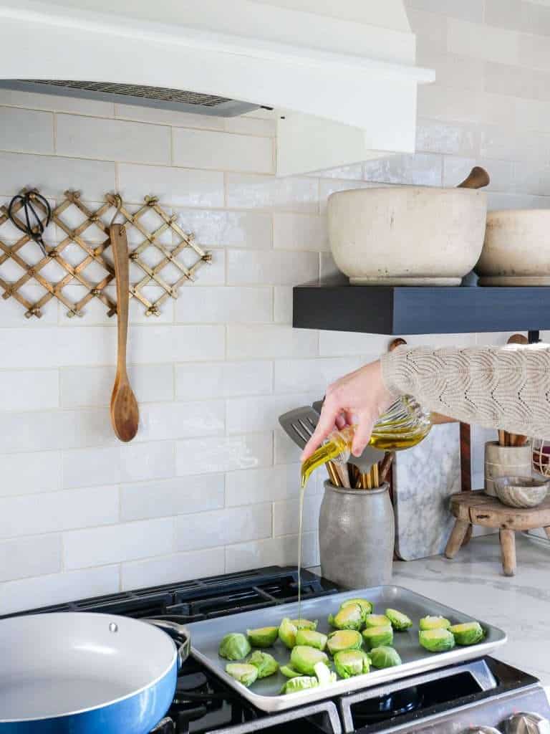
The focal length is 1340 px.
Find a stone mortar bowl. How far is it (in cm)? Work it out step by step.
Position in the image: (407, 234)
Edges: (329, 236), (483, 231)
Span in the image = √((483 − 329)² + (236 − 231)²) = 154 px
Actual span ≈ 22.9 cm
Distance from the camera = focal length × actual span / span in the image = 1340 × 22.9 / 154 = 199.3 cm
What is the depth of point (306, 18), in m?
1.710
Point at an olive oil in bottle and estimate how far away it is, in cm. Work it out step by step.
Position in the image: (383, 436)
Edges: (302, 465), (430, 414)
Span in the image = √((430 − 302)² + (465 − 414)²) = 138 px
Actual span ≈ 19.7 cm
Distance from the camera = focal length × actual span / span in the image = 1340 × 19.7 / 138 = 191.3 cm
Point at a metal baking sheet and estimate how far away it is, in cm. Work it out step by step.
Position in the image: (321, 612)
Edges: (193, 654), (501, 632)
Span in the image = √((501 − 193)² + (654 − 632)²) = 309 px
Actual span ≈ 42.5 cm
Distance from the camera = focal length × actual span / span in the image = 1340 × 42.5 / 309 = 184.3 cm
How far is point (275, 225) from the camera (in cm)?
214.8
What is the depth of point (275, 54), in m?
1.670
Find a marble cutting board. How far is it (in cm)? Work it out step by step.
Position in the image: (427, 492)
Edges: (412, 559), (440, 426)
Span in the image = √((440 − 412)² + (559 − 426)²) = 136 px
Actual span ≈ 23.6 cm
Distance from the camera = focal length × actual span / span in the image = 1340 × 23.6 / 136 = 232.5 cm
